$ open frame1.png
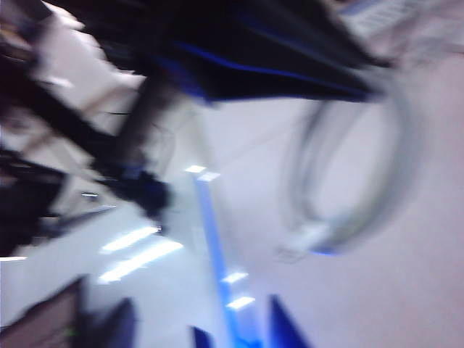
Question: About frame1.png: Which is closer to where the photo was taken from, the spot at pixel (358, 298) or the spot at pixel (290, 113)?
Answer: The spot at pixel (358, 298).

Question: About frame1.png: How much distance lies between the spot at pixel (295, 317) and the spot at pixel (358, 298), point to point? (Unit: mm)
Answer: 71 mm.

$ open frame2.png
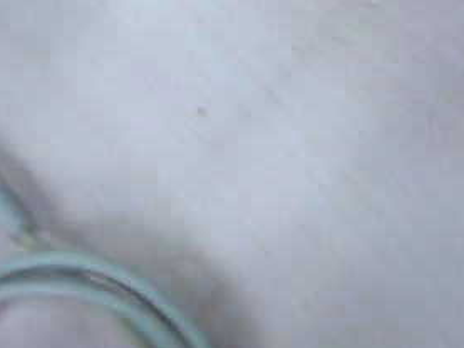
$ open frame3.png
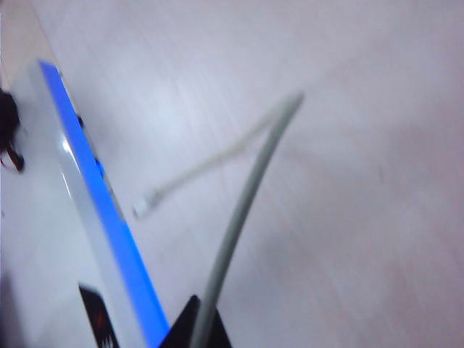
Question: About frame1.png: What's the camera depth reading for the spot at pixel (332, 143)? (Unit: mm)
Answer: 483 mm.

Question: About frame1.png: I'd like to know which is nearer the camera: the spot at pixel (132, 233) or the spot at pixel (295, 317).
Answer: The spot at pixel (295, 317).

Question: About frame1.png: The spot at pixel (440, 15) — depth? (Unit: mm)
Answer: 529 mm.

